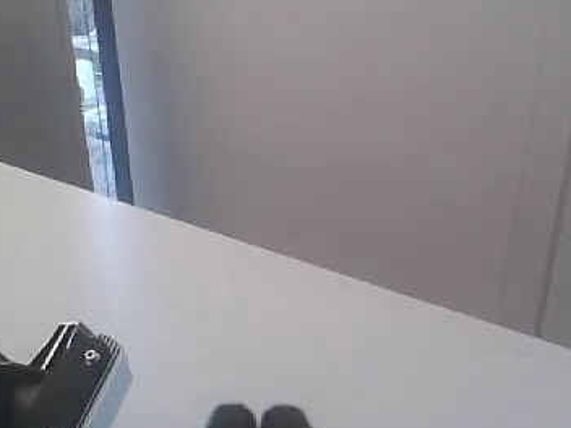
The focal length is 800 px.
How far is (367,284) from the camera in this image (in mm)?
787

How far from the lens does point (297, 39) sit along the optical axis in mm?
1219

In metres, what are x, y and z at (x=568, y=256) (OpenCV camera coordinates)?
(0.388, 0.060, 1.123)

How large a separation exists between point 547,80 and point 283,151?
444mm

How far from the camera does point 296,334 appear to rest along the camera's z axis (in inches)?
27.85

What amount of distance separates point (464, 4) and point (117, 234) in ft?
1.77

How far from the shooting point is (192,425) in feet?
2.00

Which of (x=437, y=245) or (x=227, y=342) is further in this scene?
(x=437, y=245)

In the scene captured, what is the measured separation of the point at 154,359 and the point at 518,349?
1.035 ft

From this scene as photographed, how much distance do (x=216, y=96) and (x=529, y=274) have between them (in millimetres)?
578

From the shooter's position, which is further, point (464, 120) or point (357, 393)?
point (464, 120)

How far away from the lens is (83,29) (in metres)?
1.44

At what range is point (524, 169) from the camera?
3.629 ft

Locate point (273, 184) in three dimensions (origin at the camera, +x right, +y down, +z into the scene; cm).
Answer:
(-2.1, -5.1, 136.7)

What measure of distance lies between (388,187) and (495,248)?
0.18m

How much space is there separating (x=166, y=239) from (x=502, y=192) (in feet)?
1.67

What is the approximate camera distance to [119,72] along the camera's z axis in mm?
1444

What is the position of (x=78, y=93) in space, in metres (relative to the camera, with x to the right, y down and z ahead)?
(-0.369, -0.215, 1.422)

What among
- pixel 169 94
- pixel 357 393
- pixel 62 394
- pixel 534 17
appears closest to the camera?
pixel 62 394

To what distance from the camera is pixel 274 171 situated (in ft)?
4.44

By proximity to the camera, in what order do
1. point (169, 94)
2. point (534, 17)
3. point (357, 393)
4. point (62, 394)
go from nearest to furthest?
point (62, 394) → point (357, 393) → point (534, 17) → point (169, 94)

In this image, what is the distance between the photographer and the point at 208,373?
2.185 ft

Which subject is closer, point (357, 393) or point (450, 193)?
point (357, 393)
